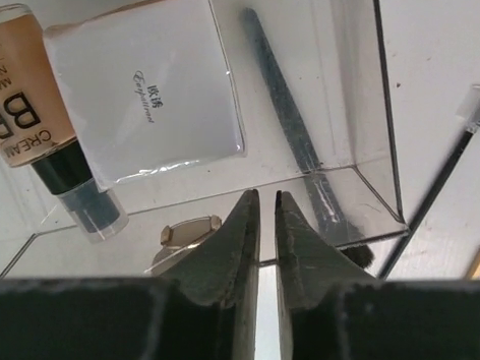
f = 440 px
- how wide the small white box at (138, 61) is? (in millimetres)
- Maybe 56 millimetres.
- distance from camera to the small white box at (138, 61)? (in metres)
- Approximately 0.146 metres.
